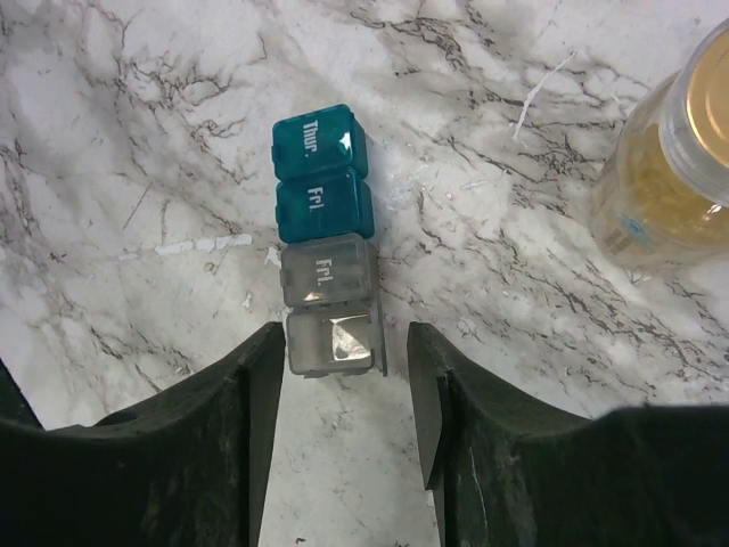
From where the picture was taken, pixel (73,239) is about 27.1 cm away.
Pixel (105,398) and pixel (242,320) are 9.9 cm apart.
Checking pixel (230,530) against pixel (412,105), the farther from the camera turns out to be pixel (412,105).
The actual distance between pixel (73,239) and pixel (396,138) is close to 20.7 cm.
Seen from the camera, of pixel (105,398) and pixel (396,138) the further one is pixel (105,398).
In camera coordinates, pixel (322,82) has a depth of 22.5 cm.
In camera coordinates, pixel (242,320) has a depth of 22.5 cm.
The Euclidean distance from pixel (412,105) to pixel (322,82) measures 5.0 cm.
